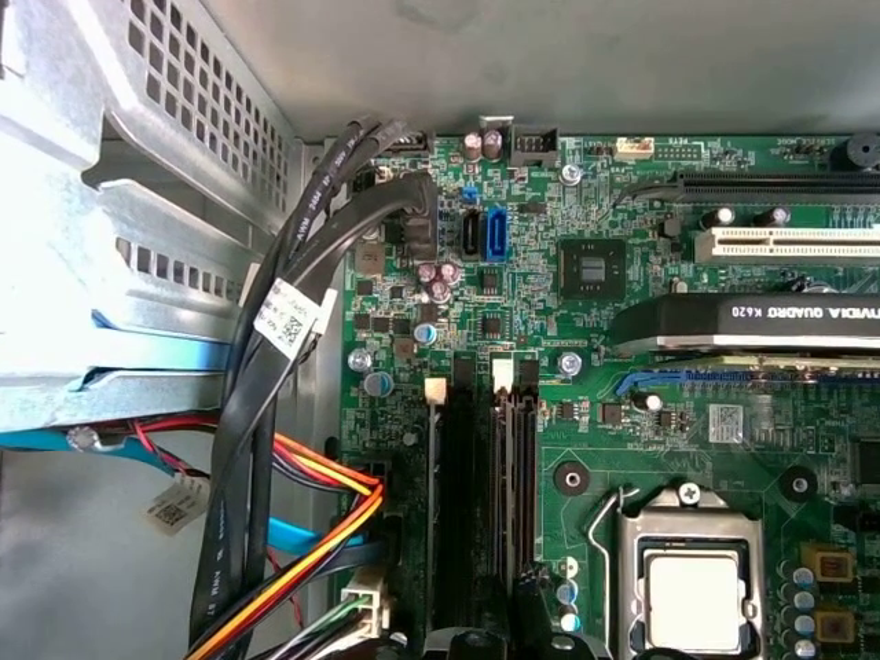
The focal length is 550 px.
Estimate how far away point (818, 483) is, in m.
0.179
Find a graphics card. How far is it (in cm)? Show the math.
Pixel: (772, 323)
Endpoints: (742, 295), (743, 350)
Span in pixels = √((743 - 742)² + (350 - 295)²) = 55 px
Actual span ≈ 1.2 cm
Depth = focal length × actual span / span in pixels = 550 × 1.2 / 55 = 12.0 cm
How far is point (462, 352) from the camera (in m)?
0.183
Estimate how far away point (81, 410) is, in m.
0.090
